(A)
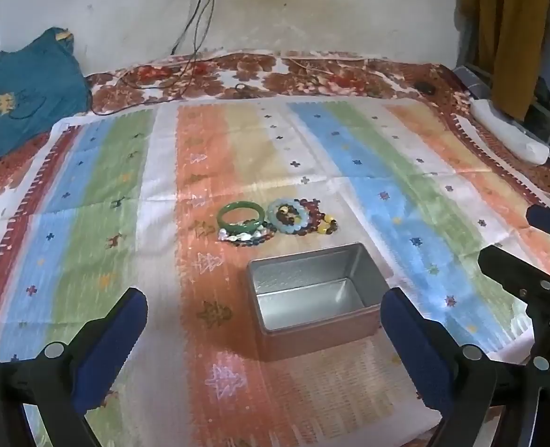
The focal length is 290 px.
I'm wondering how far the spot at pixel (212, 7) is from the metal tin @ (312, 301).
Approx. 104.1 cm

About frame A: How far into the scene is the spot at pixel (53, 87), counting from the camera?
Approx. 66.0 cm

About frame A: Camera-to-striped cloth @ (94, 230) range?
Approx. 39.6 cm

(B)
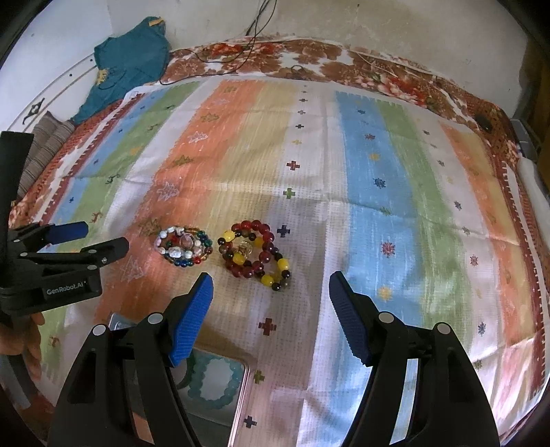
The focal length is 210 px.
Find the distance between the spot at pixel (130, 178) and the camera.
Approx. 31.1 cm

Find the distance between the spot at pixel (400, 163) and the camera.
Approx. 33.1 cm

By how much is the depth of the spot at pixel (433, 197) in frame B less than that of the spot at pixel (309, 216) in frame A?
16.4 cm

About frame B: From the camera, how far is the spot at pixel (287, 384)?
Approx. 16.6 cm

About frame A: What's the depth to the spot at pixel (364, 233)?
Approx. 43.8 cm

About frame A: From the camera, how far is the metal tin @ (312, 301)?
Approx. 34.1 cm

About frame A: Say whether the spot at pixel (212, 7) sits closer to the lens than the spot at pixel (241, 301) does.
No

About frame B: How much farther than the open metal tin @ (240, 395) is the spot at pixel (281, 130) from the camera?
Approx. 24.5 cm

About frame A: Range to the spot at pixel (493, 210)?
Approx. 51.1 cm

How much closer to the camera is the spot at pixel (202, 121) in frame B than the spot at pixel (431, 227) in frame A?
7.6 cm

